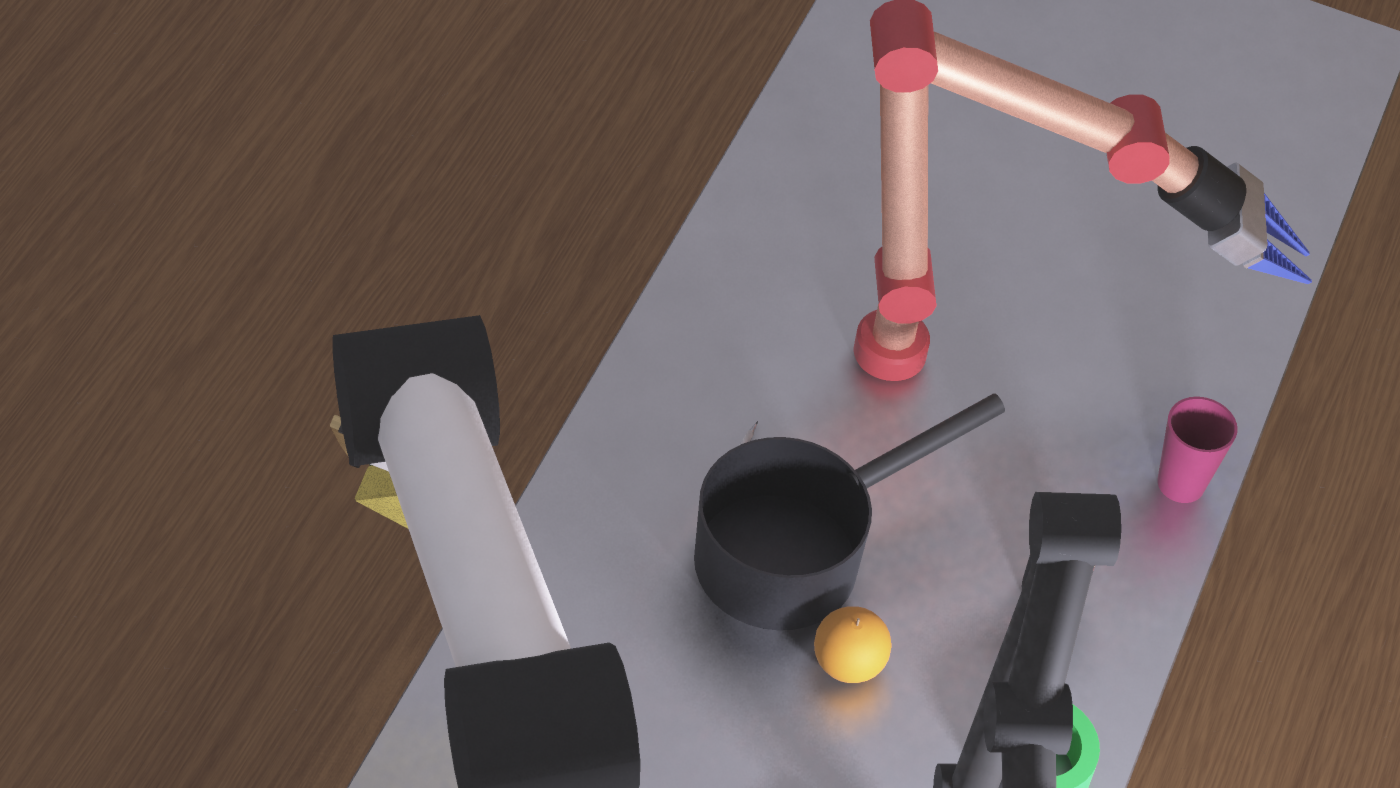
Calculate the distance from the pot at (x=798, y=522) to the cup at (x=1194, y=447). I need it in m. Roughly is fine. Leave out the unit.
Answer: 0.4
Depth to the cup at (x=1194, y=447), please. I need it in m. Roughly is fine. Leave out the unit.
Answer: 2.8
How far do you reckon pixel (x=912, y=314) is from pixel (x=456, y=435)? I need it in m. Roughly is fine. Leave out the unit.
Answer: 0.9
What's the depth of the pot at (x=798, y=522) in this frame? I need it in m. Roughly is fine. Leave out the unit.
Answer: 2.8
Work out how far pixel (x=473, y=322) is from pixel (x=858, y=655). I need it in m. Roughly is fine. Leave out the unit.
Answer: 0.7
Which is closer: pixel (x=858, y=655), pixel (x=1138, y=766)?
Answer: pixel (x=858, y=655)
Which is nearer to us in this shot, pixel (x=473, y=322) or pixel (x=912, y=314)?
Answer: pixel (x=473, y=322)
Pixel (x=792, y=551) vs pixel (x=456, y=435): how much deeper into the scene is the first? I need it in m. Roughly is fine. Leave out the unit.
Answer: 0.7
